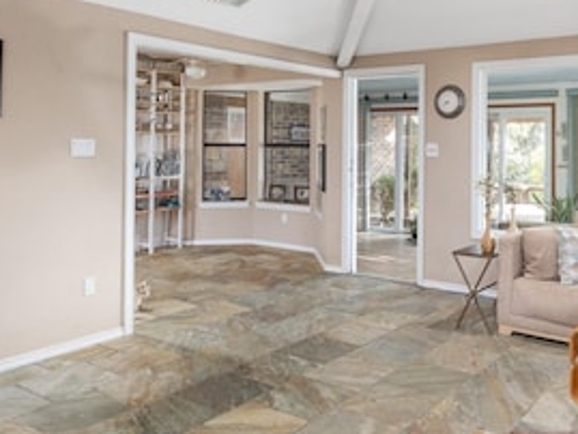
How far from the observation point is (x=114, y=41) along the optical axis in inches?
167

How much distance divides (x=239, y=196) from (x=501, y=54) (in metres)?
4.46

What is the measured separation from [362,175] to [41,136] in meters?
5.74

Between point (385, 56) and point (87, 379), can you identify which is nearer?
point (87, 379)

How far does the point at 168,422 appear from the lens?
3163 millimetres

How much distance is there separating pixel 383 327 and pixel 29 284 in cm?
248

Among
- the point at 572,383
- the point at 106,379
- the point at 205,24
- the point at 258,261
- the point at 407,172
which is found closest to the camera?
the point at 572,383

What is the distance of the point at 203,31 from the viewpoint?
480 cm

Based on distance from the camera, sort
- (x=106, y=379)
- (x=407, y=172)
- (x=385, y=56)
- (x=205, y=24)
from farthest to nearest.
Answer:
(x=407, y=172), (x=385, y=56), (x=205, y=24), (x=106, y=379)

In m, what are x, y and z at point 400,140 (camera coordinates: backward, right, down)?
(-9.14, 1.84, -1.26)

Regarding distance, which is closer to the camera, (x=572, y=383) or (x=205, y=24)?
(x=572, y=383)

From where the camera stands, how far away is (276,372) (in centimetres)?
372

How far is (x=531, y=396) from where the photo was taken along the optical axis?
3264mm

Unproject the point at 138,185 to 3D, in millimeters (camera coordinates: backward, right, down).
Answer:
(-7970, -1932, -461)

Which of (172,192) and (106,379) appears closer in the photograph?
(106,379)

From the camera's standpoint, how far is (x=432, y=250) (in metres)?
5.70

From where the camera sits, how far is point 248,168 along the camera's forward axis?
838cm

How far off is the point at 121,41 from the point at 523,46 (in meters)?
3.40

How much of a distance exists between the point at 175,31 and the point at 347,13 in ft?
5.56

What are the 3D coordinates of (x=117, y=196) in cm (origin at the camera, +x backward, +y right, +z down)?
(-447, -123, -18)

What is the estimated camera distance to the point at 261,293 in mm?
5630

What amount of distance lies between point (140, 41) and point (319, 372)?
2709 mm

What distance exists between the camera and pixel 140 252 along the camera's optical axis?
25.8 ft
